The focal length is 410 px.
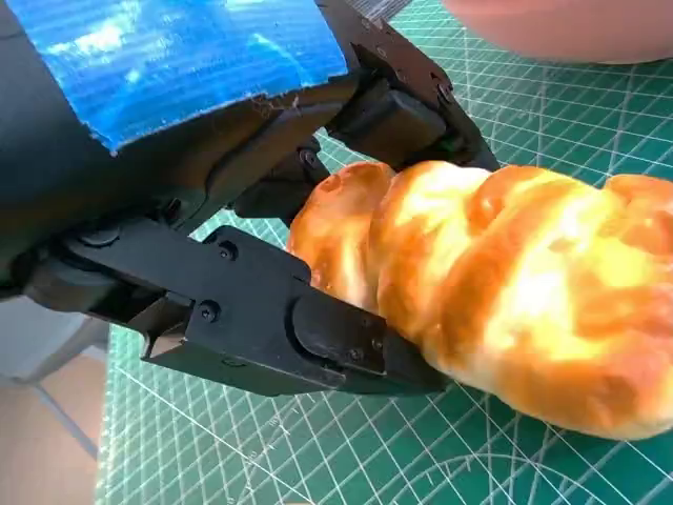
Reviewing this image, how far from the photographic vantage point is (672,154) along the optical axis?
12.7 cm

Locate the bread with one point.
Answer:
(504, 306)
